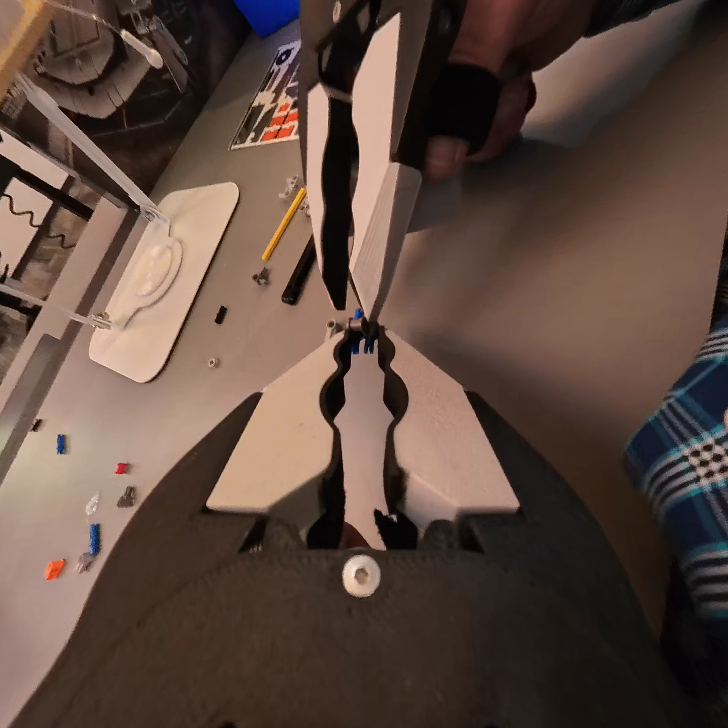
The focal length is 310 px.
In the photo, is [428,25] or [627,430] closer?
[428,25]

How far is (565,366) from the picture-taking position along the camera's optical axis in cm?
14.0

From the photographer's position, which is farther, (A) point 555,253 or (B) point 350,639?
(A) point 555,253

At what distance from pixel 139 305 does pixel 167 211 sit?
13.6 centimetres

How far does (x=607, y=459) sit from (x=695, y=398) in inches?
2.41

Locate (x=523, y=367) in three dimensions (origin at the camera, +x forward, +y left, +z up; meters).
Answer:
(0.148, -0.077, -0.002)

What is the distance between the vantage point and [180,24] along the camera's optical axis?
38.4 cm

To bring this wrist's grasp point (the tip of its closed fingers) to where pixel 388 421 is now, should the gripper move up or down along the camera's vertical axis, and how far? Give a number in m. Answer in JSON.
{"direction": "down", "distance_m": 0.048}

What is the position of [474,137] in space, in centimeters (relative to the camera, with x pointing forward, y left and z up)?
(12.2, -4.4, 9.1)

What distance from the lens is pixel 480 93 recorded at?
11.5 cm

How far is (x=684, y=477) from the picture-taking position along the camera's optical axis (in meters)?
0.070

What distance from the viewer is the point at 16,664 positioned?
253 millimetres

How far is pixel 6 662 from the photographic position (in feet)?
0.849

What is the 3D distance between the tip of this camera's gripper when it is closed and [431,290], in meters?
0.058

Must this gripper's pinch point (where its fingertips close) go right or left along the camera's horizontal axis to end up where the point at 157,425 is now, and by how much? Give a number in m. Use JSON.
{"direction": "left", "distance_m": 0.178}

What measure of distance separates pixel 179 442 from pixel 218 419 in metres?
0.044

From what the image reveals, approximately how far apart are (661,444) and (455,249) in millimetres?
141

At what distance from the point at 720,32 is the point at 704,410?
0.218 metres

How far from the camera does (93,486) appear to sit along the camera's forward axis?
280 mm

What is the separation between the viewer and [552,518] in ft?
0.200

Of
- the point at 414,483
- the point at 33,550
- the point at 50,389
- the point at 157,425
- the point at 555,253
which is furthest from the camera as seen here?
the point at 50,389

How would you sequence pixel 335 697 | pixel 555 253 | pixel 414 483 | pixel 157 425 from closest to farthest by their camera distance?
pixel 335 697 < pixel 414 483 < pixel 555 253 < pixel 157 425

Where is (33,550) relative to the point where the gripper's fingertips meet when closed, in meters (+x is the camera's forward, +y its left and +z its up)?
(0.140, 0.315, -0.193)

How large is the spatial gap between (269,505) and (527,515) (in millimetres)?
53

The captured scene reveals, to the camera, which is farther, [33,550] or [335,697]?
[33,550]

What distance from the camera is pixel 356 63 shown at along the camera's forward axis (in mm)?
133

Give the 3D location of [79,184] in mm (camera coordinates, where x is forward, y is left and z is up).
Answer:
(3262, 3035, 1921)
